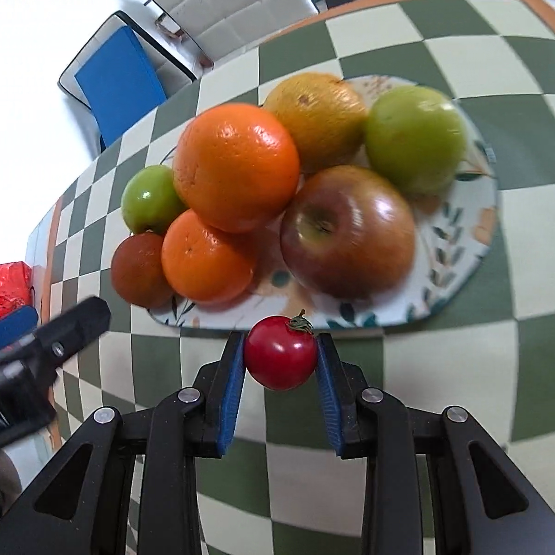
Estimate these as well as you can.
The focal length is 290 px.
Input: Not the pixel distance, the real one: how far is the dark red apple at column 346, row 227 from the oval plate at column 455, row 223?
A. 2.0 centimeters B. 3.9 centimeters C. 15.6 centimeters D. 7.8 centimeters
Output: D
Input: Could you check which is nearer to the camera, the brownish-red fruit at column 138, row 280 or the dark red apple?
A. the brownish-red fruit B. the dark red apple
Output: B
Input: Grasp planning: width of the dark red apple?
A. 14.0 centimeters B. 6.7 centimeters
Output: B
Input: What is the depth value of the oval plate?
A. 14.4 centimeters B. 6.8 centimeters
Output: A
